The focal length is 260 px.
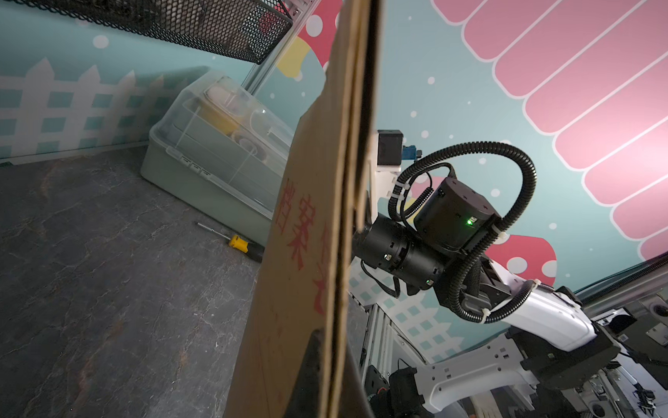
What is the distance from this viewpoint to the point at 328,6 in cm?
64.1

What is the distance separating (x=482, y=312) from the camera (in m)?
0.315

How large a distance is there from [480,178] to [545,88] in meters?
0.220

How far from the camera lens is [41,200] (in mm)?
373

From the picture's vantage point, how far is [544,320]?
367 millimetres

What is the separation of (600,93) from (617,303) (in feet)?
1.556

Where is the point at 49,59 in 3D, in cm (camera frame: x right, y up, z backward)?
(-39.3, 19.3, -33.8)

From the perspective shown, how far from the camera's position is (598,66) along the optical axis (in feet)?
1.760

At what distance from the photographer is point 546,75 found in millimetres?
564

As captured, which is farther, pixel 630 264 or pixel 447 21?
pixel 630 264

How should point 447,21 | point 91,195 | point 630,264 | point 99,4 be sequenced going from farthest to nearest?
point 630,264 → point 447,21 → point 91,195 → point 99,4

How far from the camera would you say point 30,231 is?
0.346m

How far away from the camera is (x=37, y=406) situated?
275 mm

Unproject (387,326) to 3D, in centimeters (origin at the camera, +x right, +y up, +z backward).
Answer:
(16.7, -34.5, -83.5)

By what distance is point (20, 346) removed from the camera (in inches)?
11.31

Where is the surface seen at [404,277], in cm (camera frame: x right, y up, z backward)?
(8.3, -7.5, -31.0)

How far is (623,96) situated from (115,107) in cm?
101.7

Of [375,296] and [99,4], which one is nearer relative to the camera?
[99,4]

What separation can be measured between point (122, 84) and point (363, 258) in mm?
515

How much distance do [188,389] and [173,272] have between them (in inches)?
6.93

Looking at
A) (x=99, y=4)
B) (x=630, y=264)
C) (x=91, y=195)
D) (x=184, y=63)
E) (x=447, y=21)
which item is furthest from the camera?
(x=630, y=264)

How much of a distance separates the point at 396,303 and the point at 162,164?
73.8cm
